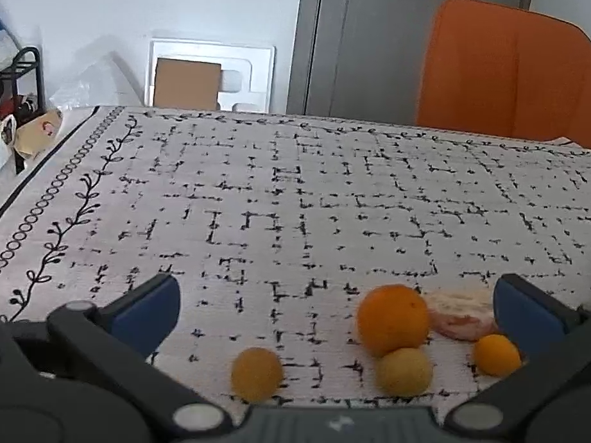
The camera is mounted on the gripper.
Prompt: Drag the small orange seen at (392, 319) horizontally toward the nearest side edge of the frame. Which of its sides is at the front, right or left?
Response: right

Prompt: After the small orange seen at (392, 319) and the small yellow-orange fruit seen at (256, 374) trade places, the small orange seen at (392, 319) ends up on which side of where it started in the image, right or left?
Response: left

